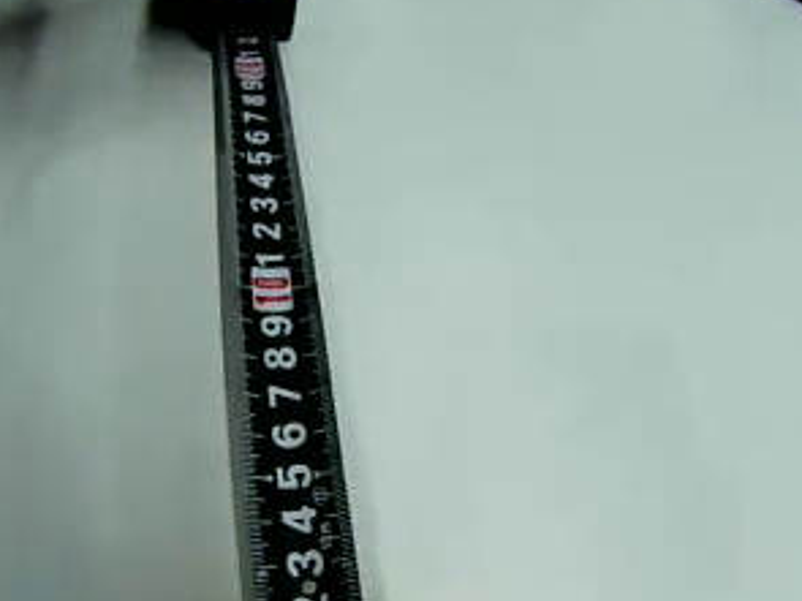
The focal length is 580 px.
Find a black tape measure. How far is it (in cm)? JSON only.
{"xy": [294, 512], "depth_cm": 11.6}
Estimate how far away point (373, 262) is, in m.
0.165
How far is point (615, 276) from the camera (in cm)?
16.3
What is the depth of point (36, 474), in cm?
14.3
